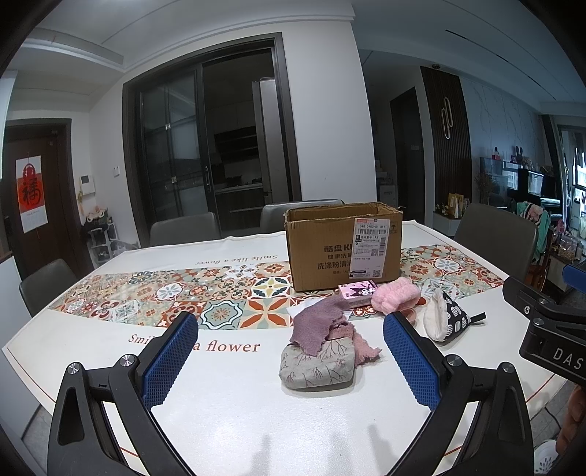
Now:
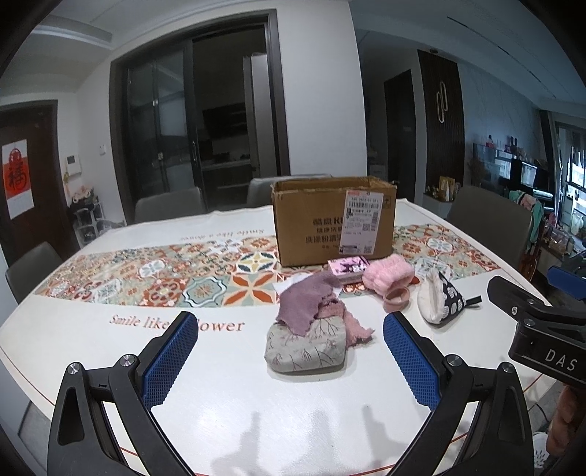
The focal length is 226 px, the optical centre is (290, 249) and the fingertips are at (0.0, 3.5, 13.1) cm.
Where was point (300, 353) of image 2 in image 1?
[312, 371]
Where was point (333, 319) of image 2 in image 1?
[343, 340]
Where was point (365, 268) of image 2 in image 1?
[374, 291]
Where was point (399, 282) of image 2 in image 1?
[406, 304]
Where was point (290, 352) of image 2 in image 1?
[303, 371]
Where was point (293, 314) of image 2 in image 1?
[306, 336]
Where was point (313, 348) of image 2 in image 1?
[324, 367]
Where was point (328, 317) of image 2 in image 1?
[338, 338]
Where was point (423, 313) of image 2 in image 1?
[429, 332]
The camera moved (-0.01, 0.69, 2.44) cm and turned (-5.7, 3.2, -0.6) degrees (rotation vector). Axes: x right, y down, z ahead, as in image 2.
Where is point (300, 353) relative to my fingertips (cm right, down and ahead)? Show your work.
In image 1: (312, 371)
Lens distortion: too large to triangulate
Depth ≈ 22.2 cm
Right of the camera ≈ 1.1 cm
Down from the camera ≈ 11.1 cm
Offset = (right, down, depth) − fingertips = (1.1, 11.1, 22.2) − (0.0, 3.5, 13.1) = (1.1, 7.6, 9.1) cm
Is that point where the fingertips would close? no
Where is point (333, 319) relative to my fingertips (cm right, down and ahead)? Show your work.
In image 1: (343, 340)
Lens distortion: small
Corrected for the turn = (343, 340) rotated by (5.7, -3.2, 0.6) degrees = (327, 314)
Disparity in x = 327 − 333 = -6 px, too small to triangulate
Depth ≈ 27.7 cm
Right of the camera ≈ 5.5 cm
Down from the camera ≈ 9.1 cm
Offset = (right, down, depth) − fingertips = (5.5, 9.1, 27.7) − (0.0, 3.5, 13.1) = (5.5, 5.6, 14.6) cm
Is that point where the fingertips would close? no
